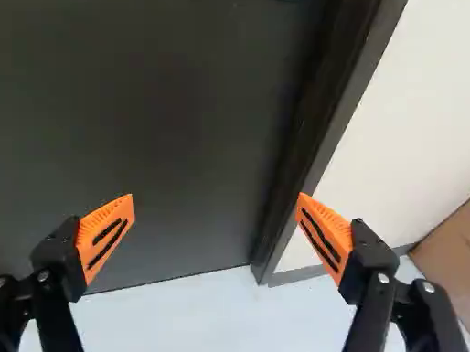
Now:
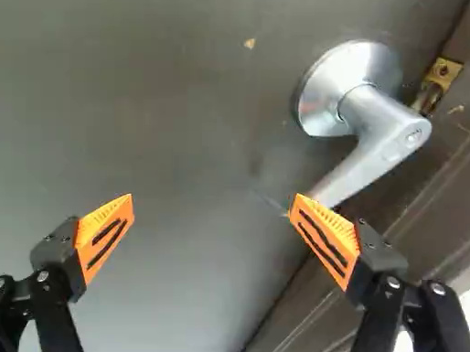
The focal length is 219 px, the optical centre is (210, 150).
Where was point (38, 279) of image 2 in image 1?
on the gripper
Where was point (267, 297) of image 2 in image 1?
[267, 153]
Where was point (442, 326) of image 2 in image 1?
on the gripper
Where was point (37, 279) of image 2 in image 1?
on the gripper
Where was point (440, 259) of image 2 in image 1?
[354, 46]
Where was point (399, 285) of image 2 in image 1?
on the gripper
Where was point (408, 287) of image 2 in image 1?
on the gripper
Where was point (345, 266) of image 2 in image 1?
on the gripper
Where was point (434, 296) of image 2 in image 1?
on the gripper
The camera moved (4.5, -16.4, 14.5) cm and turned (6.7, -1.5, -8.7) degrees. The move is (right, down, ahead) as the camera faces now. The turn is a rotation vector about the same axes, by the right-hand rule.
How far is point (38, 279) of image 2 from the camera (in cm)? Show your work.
Same point in image 1: it moves with the camera, so can't triangulate
Depth by eye ~ 9.9 cm
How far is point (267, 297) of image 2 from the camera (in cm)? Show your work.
Same point in image 1: (267, 153)
Lens distortion: small
With the camera's turn undone = (267, 153) rotated by (-6.7, 1.5, 8.7) degrees = (271, 188)
Shift in y = 188 - 297 = -109 px
Pixels from centre = 188 - 150 = 38 px
Depth = (focal length * move down - pixels from centre * move ahead) / shift = (219 * (-16.4) - 38 * 14.5) / (-109) = (-3591.6 - 551) / (-109) = -4142.6 / (-109) = 38.0 cm
